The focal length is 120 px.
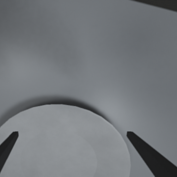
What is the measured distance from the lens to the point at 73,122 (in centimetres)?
17.8

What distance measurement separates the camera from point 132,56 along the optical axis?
182 mm

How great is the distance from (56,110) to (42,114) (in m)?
0.021

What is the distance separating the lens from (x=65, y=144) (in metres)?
0.192

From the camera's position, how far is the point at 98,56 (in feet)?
0.565

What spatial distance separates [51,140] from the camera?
0.610ft

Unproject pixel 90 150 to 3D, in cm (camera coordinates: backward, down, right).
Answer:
(-20.3, 10.3, -0.1)

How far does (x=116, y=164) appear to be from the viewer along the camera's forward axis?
207mm

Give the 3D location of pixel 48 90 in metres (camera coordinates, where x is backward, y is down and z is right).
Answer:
(-0.169, 0.004, -0.062)

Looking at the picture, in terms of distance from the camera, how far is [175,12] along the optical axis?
17.9cm

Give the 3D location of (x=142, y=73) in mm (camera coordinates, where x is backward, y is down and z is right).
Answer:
(-191, -20, 71)

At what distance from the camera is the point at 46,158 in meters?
0.192

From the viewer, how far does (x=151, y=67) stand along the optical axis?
19.1 cm
